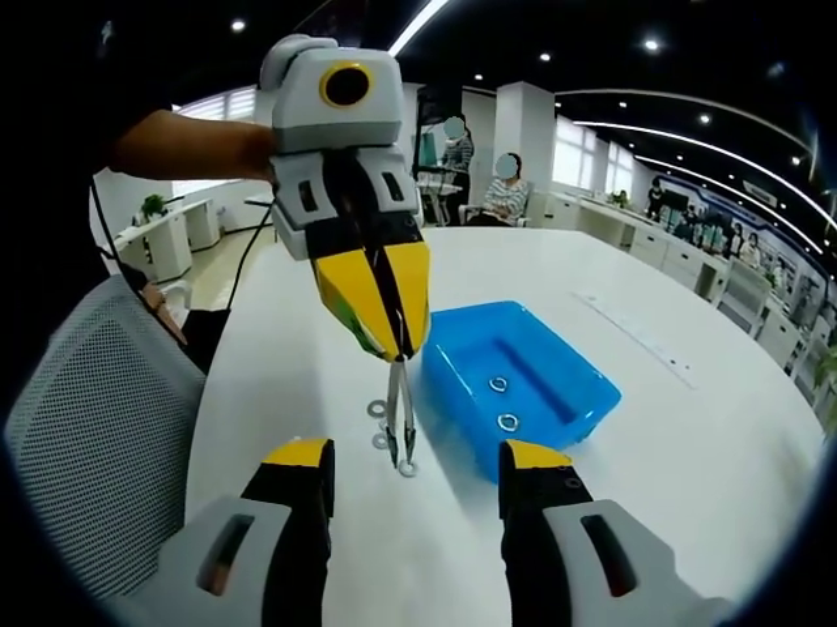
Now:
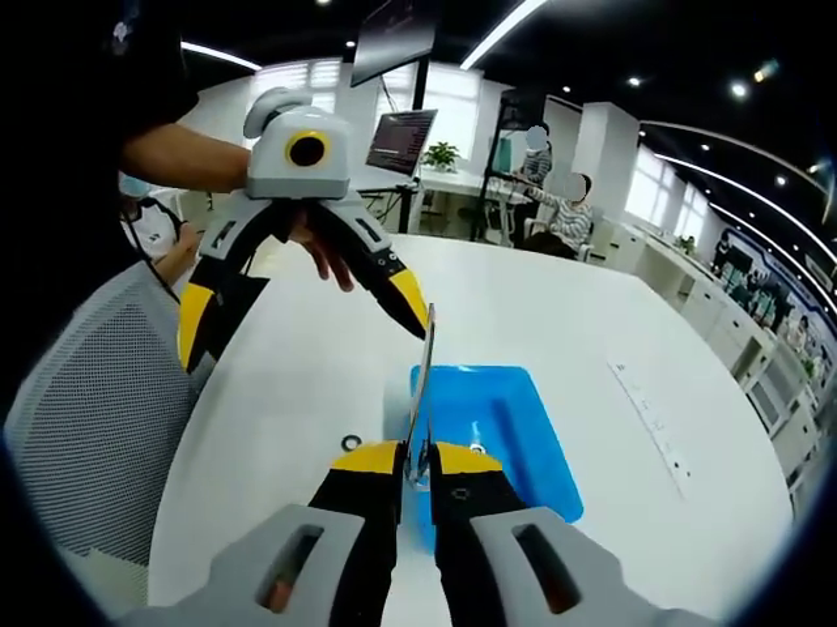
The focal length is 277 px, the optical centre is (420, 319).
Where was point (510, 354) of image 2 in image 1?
hidden
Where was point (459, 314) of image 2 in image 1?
[433, 283]
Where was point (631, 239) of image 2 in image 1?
[564, 205]
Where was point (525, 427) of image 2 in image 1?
[533, 350]
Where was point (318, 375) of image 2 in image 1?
[320, 358]
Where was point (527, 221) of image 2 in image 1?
[461, 208]
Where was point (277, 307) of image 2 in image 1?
[256, 312]
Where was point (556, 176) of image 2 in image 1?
[480, 161]
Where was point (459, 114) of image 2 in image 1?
hidden
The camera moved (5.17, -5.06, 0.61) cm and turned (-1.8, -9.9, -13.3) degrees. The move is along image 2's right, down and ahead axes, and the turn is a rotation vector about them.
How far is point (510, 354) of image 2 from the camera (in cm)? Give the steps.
In image 1: hidden, so can't triangulate
Depth by eye ≈ 37.3 cm
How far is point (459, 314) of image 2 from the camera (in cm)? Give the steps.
In image 1: (433, 283)
Lens distortion: small
Without the rotation = (433, 283) rotated by (1.8, 9.9, 13.3) degrees = (491, 283)
Shift in x = 491 - 459 = 32 px
Pixels from centre = 491 - 420 = 71 px
Depth = (focal length * move right - pixels from centre * move ahead) / shift = (277 * 5.17 - 71 * 0.61) / 32 = (1432.09 - 43.31) / 32 = 1388.78 / 32 = 43.4 cm
